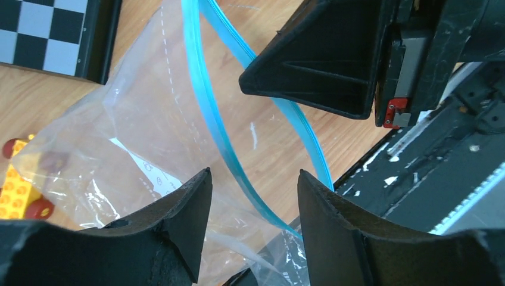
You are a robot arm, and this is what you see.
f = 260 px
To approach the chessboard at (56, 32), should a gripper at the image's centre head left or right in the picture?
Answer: left
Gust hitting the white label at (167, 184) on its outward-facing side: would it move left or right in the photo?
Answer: right
